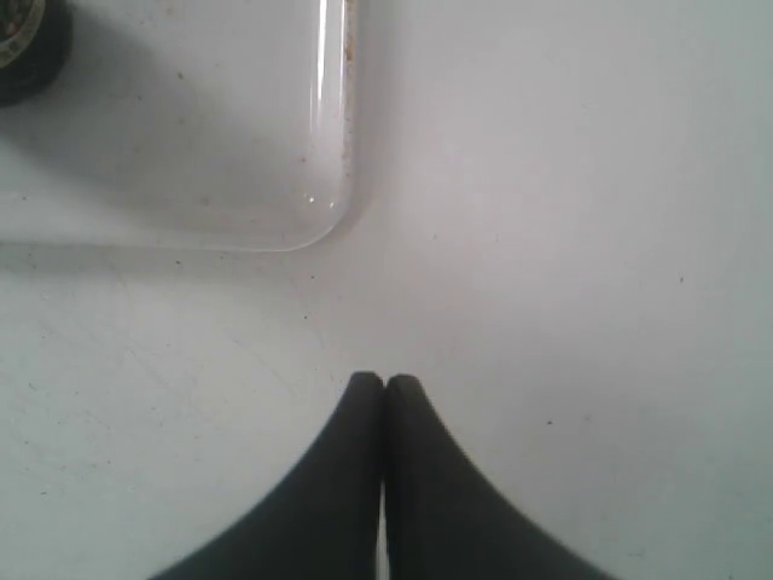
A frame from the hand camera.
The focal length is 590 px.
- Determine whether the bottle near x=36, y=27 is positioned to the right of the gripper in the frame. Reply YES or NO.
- NO.
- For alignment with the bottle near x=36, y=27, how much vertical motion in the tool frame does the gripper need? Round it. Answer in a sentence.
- The gripper's vertical error to the bottle near x=36, y=27, expressed in its own frame, is 8 centimeters up.
